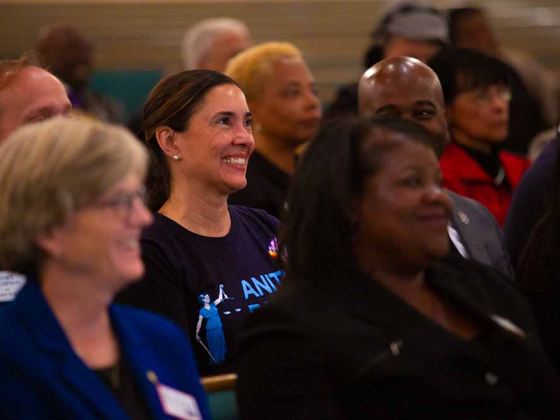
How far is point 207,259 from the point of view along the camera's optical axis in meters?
5.35

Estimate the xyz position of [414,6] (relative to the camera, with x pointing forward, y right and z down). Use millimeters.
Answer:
(10153, 730, -1107)

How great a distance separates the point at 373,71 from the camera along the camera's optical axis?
6096mm

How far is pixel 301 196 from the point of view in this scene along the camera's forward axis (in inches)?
157

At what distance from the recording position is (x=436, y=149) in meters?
4.47

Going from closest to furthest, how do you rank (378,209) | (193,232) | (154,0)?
(378,209), (193,232), (154,0)

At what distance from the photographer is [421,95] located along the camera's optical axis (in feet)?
19.4

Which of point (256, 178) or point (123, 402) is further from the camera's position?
point (256, 178)

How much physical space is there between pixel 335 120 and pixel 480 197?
3276 millimetres

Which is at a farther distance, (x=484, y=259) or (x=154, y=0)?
(x=154, y=0)

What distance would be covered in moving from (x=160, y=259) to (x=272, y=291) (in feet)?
1.54

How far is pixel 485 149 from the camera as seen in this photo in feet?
24.8

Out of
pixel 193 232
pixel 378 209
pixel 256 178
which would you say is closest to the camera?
pixel 378 209

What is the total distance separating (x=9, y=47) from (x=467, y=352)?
1347 centimetres

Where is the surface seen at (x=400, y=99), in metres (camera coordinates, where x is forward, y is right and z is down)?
(5.92, 0.38, -0.35)

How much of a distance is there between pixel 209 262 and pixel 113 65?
12236 millimetres

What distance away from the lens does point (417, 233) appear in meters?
3.90

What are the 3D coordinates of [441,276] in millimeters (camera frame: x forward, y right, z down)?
(4225, 365, 150)

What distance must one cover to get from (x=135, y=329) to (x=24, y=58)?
2.39 meters

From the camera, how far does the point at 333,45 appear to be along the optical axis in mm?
17763

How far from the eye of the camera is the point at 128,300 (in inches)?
199

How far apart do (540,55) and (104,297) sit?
14.5m

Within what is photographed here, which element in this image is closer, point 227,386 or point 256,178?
point 227,386
